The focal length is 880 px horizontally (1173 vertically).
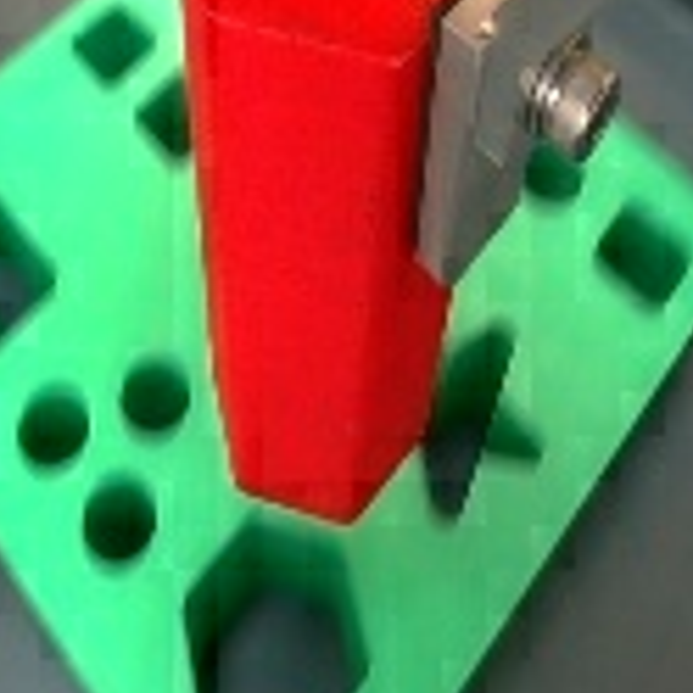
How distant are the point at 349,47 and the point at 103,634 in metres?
0.172

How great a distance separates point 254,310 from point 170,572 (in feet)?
0.415

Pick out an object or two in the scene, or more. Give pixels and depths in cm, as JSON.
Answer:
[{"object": "green block", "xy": [461, 651], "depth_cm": 24.3}]

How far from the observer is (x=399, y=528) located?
256mm

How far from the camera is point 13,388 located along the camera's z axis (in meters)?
0.265

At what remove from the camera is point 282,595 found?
29.3cm

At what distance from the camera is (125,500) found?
0.264 metres

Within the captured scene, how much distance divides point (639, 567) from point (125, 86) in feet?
0.729

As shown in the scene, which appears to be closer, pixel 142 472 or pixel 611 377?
pixel 142 472

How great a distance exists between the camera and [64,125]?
30.5 cm

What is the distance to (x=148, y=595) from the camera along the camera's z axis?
0.243 metres

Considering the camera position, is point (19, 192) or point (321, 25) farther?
point (19, 192)

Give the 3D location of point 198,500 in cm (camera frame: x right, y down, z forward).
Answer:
(-4.4, 3.4, 25.5)

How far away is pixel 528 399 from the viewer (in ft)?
0.897

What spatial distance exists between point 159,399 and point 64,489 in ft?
0.140

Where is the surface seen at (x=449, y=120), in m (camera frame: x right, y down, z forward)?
(0.013, -0.021, 0.109)

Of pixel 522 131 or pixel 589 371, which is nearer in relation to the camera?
pixel 522 131

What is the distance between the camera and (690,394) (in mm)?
335
